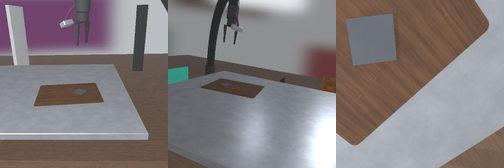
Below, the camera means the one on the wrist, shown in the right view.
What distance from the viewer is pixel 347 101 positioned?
0.362 meters

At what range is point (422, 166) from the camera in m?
0.436

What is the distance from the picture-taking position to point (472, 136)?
440 millimetres

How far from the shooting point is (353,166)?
0.403 m

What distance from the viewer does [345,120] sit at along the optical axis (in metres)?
0.371

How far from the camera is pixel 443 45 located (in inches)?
14.63

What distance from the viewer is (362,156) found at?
1.314ft

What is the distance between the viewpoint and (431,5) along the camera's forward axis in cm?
34.9

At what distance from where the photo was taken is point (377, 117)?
38.2cm
